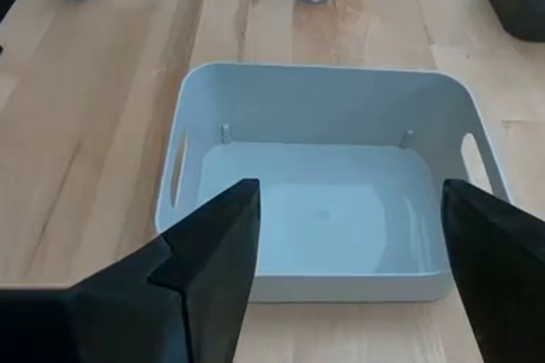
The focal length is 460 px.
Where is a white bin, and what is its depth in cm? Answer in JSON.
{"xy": [348, 136], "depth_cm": 36.4}
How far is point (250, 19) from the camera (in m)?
0.47
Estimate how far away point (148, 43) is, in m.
0.43
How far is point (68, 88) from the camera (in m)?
0.38
